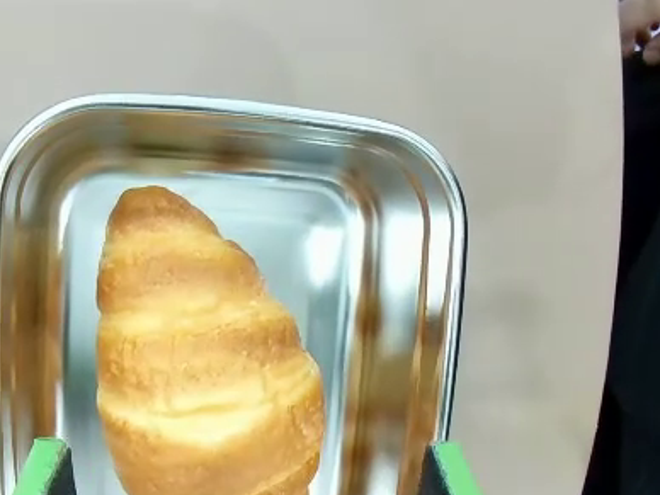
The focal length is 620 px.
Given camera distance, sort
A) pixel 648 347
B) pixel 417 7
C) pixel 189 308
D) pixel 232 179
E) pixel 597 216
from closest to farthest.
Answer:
1. pixel 189 308
2. pixel 232 179
3. pixel 417 7
4. pixel 597 216
5. pixel 648 347

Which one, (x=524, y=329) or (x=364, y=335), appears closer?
(x=364, y=335)

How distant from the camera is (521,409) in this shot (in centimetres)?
24.4

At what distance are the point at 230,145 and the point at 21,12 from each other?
90 mm

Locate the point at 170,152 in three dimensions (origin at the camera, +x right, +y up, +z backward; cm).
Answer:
(-4.8, 3.0, -18.3)

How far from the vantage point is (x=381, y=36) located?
219 mm

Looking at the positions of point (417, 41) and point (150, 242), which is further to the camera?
point (417, 41)

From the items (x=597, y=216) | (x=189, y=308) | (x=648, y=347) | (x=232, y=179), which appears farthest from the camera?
(x=648, y=347)

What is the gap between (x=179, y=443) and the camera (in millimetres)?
154

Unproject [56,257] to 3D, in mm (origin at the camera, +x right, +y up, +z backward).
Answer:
(-87, -3, -184)

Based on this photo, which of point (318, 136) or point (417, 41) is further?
point (417, 41)

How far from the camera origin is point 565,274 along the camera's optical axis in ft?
0.812

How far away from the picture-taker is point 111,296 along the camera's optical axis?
0.164m

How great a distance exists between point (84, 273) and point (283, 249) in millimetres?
67

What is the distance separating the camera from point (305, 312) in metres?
0.209

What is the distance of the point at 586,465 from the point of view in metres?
0.260

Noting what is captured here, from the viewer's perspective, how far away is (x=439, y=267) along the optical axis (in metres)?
0.176

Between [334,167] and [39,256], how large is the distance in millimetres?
95

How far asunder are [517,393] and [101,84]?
0.651 feet

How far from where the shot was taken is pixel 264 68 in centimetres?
20.6

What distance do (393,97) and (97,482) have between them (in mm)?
173

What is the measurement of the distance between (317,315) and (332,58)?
0.298 ft

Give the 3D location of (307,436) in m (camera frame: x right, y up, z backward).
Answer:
(-0.006, -0.054, -0.172)
